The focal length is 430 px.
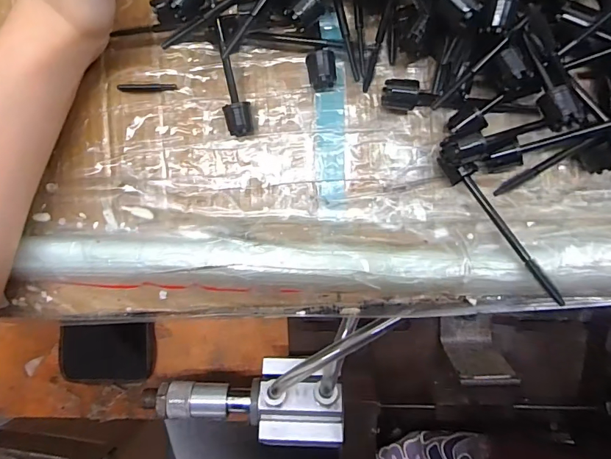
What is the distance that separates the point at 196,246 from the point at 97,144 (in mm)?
85

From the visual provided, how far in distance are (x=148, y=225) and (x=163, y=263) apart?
0.026m

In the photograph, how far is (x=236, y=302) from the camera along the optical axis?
0.764 feet

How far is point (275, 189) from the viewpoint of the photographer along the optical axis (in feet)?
0.758

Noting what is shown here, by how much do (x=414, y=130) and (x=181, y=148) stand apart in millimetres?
127

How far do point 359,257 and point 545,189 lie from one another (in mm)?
103

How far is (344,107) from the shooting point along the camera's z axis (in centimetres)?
22.9

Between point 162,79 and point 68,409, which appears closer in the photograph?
point 162,79

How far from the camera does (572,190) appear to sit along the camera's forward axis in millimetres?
224

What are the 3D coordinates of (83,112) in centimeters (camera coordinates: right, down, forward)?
(-12.6, -6.7, 23.4)

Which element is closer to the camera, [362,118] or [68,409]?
[362,118]

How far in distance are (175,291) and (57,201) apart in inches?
3.35

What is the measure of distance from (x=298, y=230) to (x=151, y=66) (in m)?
0.124

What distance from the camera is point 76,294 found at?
0.777 ft

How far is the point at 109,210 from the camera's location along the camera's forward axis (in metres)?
0.230

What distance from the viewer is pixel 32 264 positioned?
0.228 metres

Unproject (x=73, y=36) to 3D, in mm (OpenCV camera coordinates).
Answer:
(-108, -90, 191)

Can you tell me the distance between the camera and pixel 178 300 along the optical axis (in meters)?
0.233

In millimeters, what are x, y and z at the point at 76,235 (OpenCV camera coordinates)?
(-124, 3, 226)

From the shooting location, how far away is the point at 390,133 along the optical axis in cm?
23.0

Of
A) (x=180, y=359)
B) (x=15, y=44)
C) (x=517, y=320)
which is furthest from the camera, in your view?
(x=180, y=359)

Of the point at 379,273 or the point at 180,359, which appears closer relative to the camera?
the point at 379,273

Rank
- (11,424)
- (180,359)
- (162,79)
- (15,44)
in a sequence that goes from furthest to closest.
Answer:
1. (11,424)
2. (180,359)
3. (162,79)
4. (15,44)
